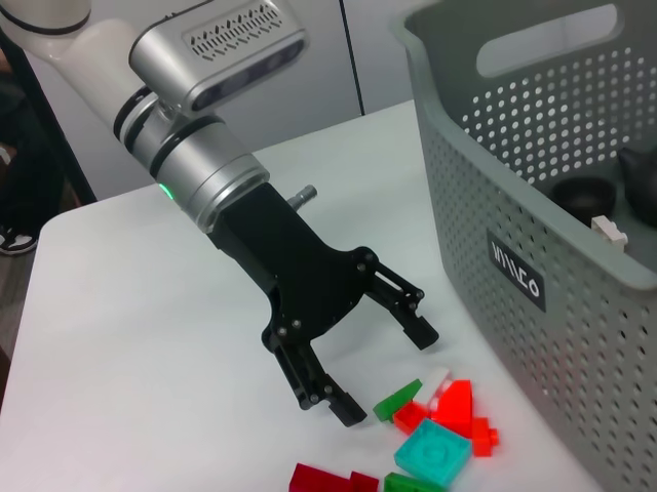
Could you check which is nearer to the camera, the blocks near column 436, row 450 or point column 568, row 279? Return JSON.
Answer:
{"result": "point column 568, row 279"}
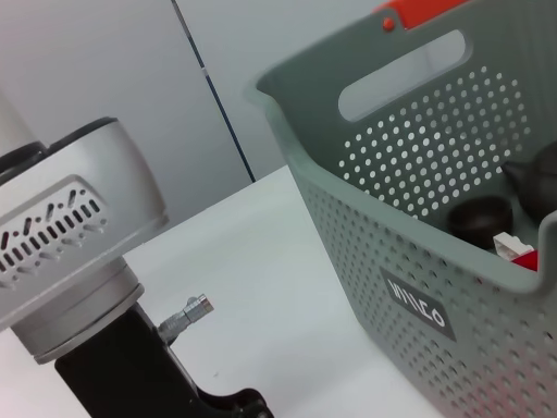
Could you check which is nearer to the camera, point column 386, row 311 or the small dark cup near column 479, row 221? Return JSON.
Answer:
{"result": "point column 386, row 311"}
